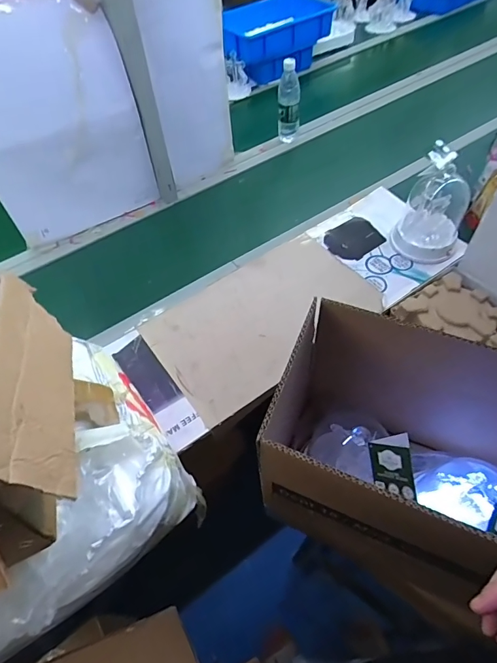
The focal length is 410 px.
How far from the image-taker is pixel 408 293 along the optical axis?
94.0 centimetres

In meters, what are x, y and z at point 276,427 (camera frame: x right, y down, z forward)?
(0.047, 0.162, 0.688)

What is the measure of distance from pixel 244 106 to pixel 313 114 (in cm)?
40.5

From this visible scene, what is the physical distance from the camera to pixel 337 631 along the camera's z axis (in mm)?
1166

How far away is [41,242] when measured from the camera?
3.538 ft

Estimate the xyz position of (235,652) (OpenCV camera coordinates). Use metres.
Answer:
(-0.039, 0.929, 1.181)

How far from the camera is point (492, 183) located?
0.998 metres

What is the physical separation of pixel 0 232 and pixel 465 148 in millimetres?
1485

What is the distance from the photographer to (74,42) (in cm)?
86.2

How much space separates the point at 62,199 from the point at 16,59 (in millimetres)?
305

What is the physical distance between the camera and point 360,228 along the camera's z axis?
1.072 metres

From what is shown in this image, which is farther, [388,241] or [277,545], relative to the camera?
[277,545]

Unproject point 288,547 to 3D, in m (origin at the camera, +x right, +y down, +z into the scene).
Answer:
(0.122, 0.656, 1.237)

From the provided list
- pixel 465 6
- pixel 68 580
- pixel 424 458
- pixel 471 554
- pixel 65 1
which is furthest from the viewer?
pixel 465 6

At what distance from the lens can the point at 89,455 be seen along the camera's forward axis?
54.7 cm

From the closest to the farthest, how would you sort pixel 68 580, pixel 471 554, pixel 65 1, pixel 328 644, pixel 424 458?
pixel 471 554, pixel 68 580, pixel 424 458, pixel 65 1, pixel 328 644

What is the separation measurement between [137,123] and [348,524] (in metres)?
0.989

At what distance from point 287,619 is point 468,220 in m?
1.236

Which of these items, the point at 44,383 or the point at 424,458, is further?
the point at 424,458

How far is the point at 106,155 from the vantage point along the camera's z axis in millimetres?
1032

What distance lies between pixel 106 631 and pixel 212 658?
499 mm

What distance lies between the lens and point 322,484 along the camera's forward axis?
43.9 centimetres

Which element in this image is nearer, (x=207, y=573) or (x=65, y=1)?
(x=65, y=1)
